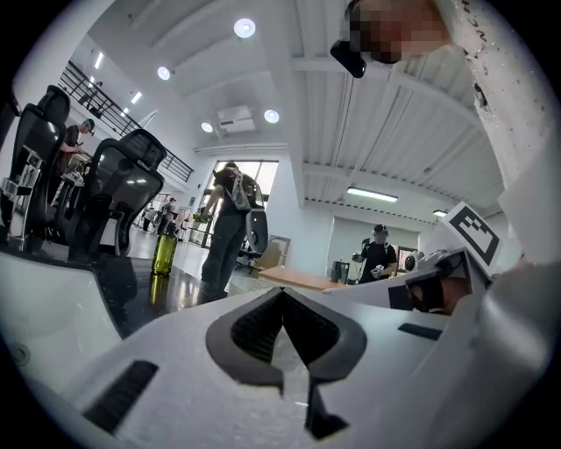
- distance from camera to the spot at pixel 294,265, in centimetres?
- ~461 centimetres
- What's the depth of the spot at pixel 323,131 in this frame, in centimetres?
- ~215 centimetres
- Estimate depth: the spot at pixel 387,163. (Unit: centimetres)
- ~223 centimetres
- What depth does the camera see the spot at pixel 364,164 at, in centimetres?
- ~252 centimetres
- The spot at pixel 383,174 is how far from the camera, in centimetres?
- ~260 centimetres
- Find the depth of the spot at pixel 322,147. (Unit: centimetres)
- ~253 centimetres
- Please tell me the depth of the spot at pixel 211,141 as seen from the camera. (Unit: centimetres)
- ~586 centimetres
